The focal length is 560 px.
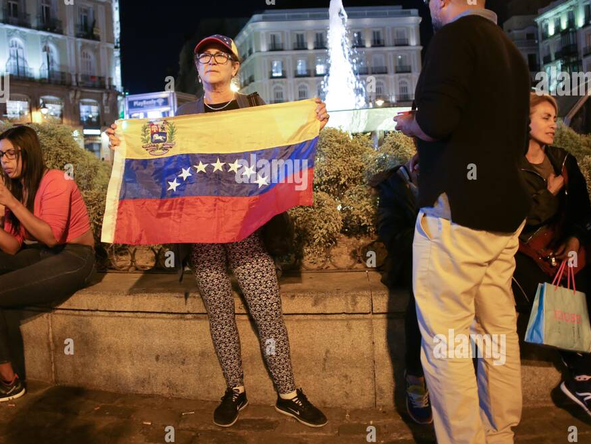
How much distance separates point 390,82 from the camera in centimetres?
7455

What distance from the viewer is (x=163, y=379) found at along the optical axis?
150 inches

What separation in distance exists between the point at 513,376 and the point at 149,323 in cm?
229

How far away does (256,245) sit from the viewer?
134 inches

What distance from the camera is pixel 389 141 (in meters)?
5.66

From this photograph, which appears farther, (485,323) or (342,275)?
(342,275)

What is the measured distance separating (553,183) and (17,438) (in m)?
3.52

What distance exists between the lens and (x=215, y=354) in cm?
372

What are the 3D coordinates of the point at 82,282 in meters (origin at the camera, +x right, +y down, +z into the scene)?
(-1.52, 0.43, 3.95)

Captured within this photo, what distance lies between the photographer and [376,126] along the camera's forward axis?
14813 mm

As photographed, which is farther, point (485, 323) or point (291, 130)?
point (291, 130)

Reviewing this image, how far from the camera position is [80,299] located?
154 inches

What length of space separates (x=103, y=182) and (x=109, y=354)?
203 inches

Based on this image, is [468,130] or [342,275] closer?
[468,130]

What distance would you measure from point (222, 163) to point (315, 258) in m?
1.36

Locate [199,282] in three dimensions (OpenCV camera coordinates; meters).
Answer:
(-0.59, 0.37, 3.44)

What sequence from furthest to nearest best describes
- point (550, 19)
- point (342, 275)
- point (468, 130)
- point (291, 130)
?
point (550, 19) → point (342, 275) → point (291, 130) → point (468, 130)

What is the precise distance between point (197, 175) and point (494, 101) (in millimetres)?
1890

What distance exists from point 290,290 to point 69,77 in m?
45.8

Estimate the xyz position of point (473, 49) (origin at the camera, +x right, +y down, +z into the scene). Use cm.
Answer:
(72, -70, 230)

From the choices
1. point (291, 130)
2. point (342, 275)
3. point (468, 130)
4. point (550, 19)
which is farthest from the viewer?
point (550, 19)

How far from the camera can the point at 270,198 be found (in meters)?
3.36

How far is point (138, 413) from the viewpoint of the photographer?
357 cm
